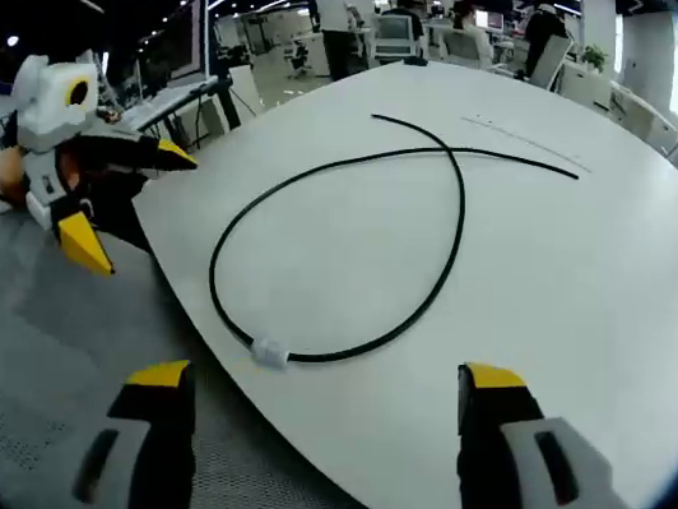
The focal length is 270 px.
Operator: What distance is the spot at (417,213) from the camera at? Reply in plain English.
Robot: Its depth is about 29.7 cm.
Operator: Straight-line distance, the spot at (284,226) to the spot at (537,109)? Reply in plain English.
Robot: Roughly 79.2 cm in a straight line.
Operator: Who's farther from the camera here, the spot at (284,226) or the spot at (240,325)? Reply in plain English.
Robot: It's the spot at (284,226).
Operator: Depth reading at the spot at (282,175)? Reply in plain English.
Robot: It's about 37.5 cm away.
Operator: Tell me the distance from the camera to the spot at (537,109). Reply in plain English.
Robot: 53.9 cm from the camera.
